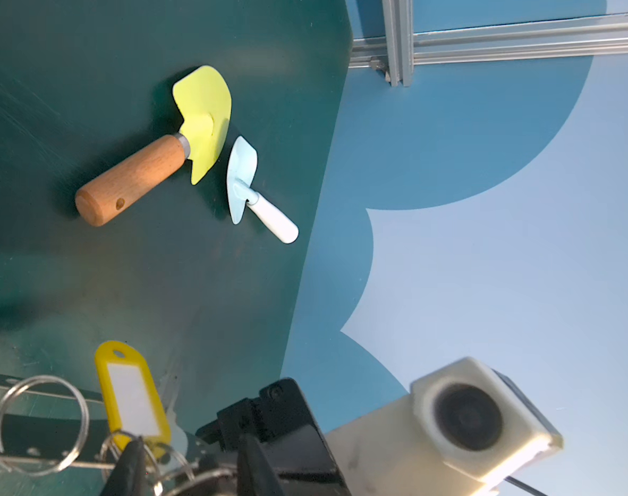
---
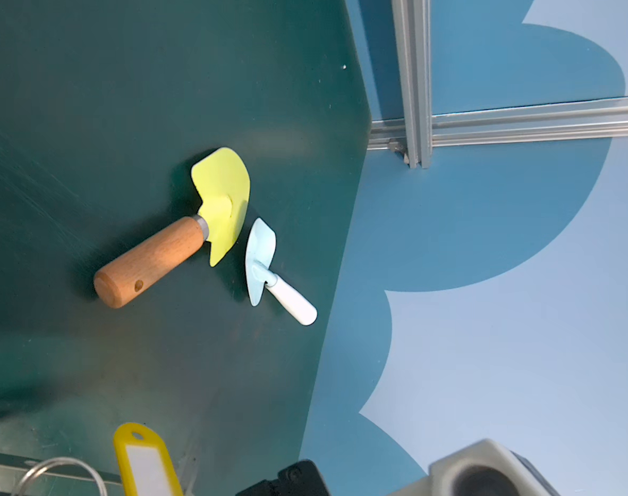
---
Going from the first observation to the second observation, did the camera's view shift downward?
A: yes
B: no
B

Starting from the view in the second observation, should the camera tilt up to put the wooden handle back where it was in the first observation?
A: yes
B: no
B

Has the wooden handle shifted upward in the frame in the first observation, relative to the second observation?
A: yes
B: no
A

